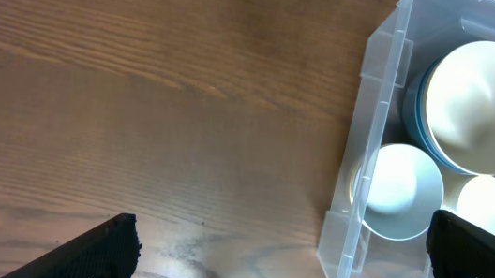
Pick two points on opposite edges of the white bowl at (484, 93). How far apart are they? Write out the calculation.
Actual size ≈ 16.6 cm
Edge pixels: (485, 41), (485, 173)
Apparent size = 173 − 41 = 132 px
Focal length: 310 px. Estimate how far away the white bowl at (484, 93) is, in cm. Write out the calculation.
Distance = focal length × actual size ÷ apparent size = 310 × 16.6 ÷ 132 = 39.0 cm
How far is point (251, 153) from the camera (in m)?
0.43
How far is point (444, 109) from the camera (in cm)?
43.4
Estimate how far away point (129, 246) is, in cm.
9.1
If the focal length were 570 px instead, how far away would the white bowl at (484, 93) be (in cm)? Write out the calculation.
Distance = focal length × actual size ÷ apparent size = 570 × 16.6 ÷ 132 = 71.7 cm
